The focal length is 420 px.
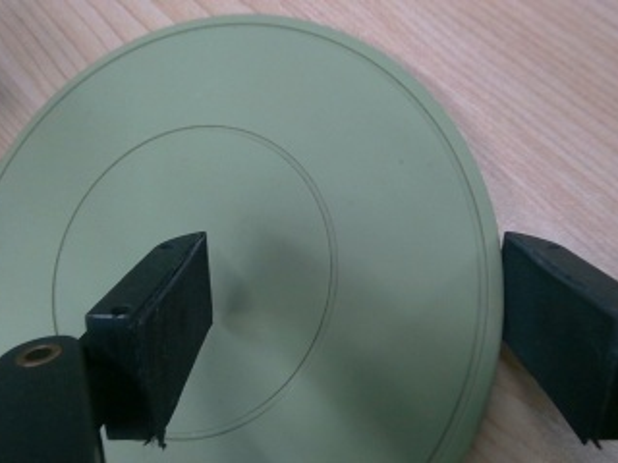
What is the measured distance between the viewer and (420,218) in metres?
0.09

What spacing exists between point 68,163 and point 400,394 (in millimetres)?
110

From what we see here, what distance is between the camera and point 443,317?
0.09 metres

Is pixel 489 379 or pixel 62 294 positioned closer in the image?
pixel 489 379

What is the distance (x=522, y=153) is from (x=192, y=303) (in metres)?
0.09

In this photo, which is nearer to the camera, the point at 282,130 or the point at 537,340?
the point at 537,340

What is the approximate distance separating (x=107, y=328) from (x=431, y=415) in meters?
0.06

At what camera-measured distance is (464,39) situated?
12.4 centimetres

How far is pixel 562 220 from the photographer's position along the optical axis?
106mm

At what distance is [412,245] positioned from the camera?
0.300ft

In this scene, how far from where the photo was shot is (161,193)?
0.364 feet

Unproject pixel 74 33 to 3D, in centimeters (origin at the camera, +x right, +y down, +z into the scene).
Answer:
(-9.2, -7.8, 16.6)

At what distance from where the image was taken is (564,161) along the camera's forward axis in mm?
109

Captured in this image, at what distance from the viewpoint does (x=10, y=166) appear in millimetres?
129

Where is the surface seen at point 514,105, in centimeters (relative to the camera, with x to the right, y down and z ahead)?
(5.8, -3.5, 11.6)

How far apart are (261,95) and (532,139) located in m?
0.07

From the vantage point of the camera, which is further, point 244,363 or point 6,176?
point 6,176
